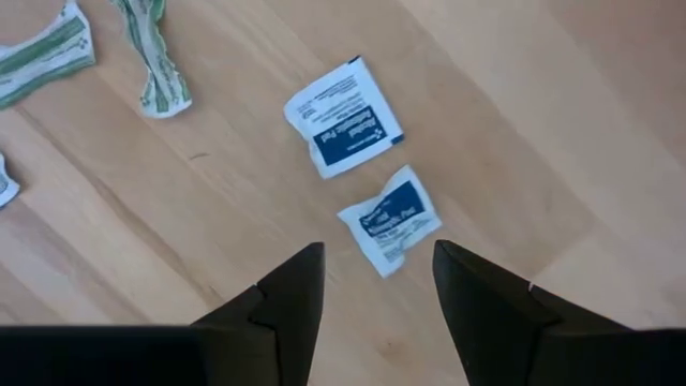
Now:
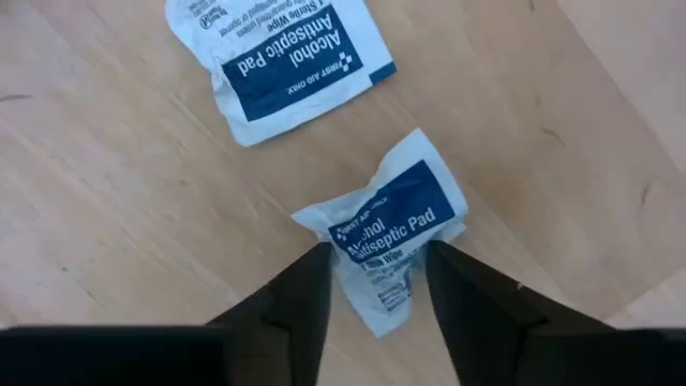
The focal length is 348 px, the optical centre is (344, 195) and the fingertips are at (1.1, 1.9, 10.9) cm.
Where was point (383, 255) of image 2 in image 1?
[388, 231]
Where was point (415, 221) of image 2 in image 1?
[404, 213]
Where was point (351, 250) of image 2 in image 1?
[369, 230]
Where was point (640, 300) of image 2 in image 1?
[553, 264]
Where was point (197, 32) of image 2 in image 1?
[300, 121]
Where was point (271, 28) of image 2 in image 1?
[339, 118]
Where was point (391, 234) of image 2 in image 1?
[392, 220]
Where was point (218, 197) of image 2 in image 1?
[306, 205]
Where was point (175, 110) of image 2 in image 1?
[285, 160]
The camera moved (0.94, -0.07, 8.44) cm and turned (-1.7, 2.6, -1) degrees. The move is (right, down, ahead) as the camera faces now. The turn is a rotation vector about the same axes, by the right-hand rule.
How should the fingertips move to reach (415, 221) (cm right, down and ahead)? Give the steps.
Match in image 1: (404, 213)
Lens distortion: small, but there's too little parallax to triangulate reliably
Depth: about 9.4 cm
Right of the camera = (x - centre x) * depth / focal length = (415 - 344) * 9.4 / 348 = 1.9 cm
Down from the camera = (y - centre y) * depth / focal length = (221 - 195) * 9.4 / 348 = 0.7 cm
From the fingertips = (right, down, depth) - fingertips = (1.9, 0.7, 9.4) - (1.1, 1.9, 10.9) = (0.8, -1.2, -1.5) cm
Would the fingertips close on that exact spot? maybe
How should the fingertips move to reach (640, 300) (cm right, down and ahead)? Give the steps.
Match in image 1: (553, 264)
Lens distortion: small
Corrected for the turn = (553, 264) rotated by (1.7, -2.6, 1) degrees = (530, 255)
Parallax in x = 530 - 640 = -110 px
Pixels from centre = 530 - 344 = 186 px
Depth = (focal length * move right - pixels from centre * move ahead) / parallax = (348 * 0.94 - 186 * 8.44) / (-110) = (327.12 - 1569.84) / (-110) = -1242.72 / (-110) = 11.3 cm
Right of the camera = (x - centre x) * depth / focal length = (640 - 344) * 11.3 / 348 = 9.6 cm
Down from the camera = (y - centre y) * depth / focal length = (300 - 195) * 11.3 / 348 = 3.4 cm
From the fingertips = (right, down, depth) - fingertips = (9.6, 3.4, 11.3) - (1.1, 1.9, 10.9) = (8.5, 1.5, 0.4) cm
Would the fingertips close on that exact spot? no
